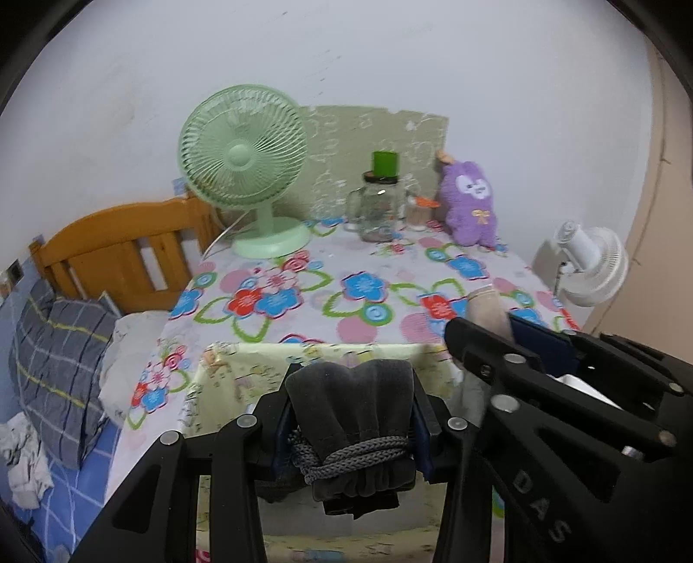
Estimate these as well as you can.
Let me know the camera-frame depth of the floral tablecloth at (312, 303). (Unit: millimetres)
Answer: 393 millimetres
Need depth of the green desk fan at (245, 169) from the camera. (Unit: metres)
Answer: 0.342 metres
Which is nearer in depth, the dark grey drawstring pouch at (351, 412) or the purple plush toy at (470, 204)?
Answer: the dark grey drawstring pouch
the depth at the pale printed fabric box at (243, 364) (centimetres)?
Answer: 20.7 centimetres
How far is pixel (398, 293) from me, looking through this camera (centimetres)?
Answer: 41.4 centimetres
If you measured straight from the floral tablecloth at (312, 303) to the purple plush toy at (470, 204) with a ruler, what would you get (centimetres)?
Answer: 41.7 centimetres
